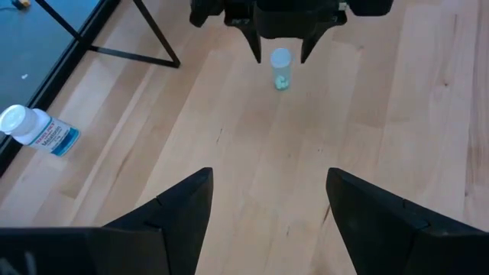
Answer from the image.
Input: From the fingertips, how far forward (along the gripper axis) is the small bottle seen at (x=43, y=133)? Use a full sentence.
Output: The small bottle seen at (x=43, y=133) lies ahead of the gripper tips, along the gripper axis, by 225 millimetres.
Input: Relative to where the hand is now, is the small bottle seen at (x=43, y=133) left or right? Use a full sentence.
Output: With respect to the fingers, the small bottle seen at (x=43, y=133) is located on the left.
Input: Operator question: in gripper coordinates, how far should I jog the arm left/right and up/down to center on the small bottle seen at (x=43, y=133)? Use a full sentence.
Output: The gripper should go 294 millimetres to the left and 52 millimetres down.
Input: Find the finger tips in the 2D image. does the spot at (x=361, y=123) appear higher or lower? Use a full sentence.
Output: In the 2D image, the spot at (x=361, y=123) appears higher than the finger tips.
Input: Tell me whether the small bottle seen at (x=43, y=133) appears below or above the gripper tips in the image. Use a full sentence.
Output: The small bottle seen at (x=43, y=133) appears above the gripper tips in the image.
